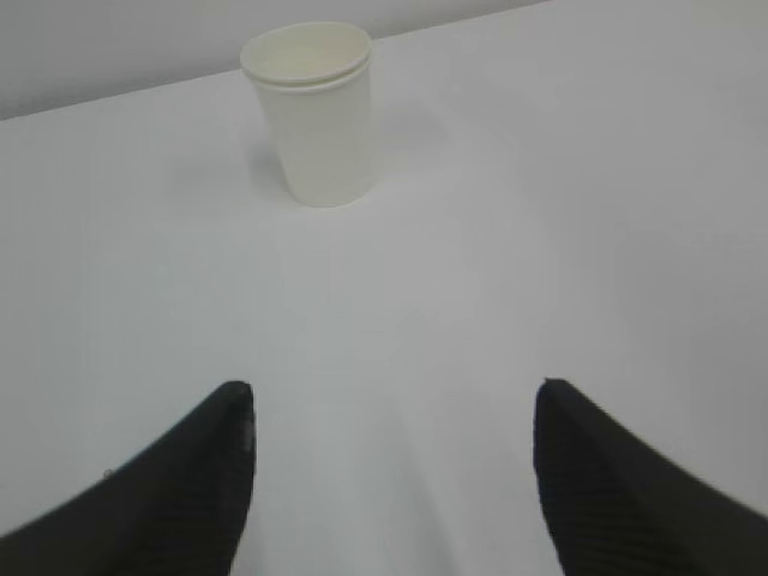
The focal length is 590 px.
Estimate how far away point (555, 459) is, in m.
0.106
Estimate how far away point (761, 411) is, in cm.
23.2
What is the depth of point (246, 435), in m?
0.113
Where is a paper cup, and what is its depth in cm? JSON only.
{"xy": [303, 60], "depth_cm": 35.3}
